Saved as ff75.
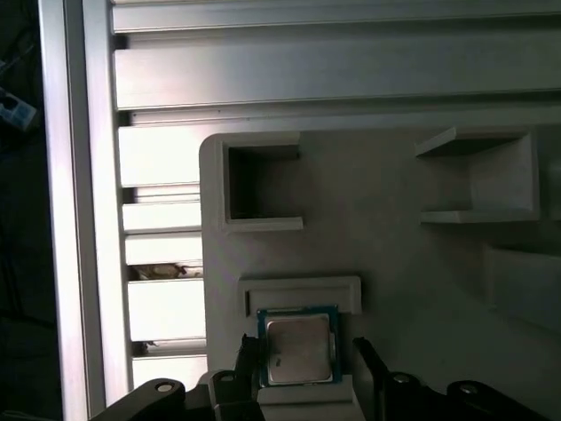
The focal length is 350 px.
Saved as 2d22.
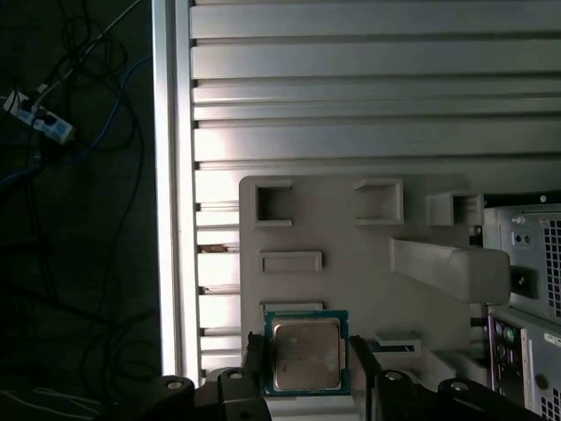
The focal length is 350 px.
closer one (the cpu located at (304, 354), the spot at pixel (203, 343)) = cpu located at (304, 354)
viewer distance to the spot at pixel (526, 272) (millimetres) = 292
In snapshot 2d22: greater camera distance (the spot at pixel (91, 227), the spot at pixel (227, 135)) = spot at pixel (91, 227)
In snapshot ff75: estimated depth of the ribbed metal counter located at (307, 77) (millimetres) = 181
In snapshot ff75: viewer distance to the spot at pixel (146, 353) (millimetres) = 183
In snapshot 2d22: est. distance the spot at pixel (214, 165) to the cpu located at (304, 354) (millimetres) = 229
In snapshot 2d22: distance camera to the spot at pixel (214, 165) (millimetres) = 340
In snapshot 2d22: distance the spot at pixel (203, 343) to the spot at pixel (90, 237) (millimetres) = 1004
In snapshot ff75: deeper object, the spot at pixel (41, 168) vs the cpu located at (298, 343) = spot at pixel (41, 168)
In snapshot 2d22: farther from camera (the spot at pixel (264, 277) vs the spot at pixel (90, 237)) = spot at pixel (90, 237)
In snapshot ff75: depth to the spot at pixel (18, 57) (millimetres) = 1013
